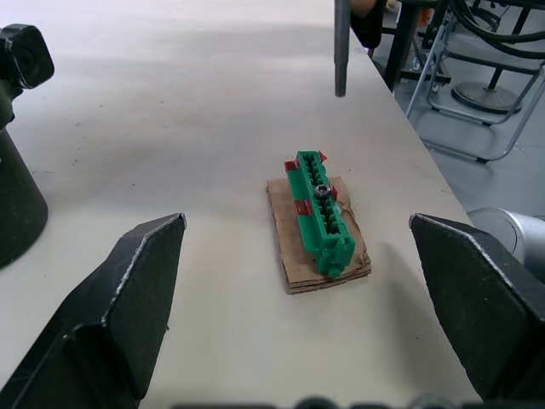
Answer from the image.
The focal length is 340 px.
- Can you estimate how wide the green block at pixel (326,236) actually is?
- 14mm.
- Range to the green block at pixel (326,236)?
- 96mm.
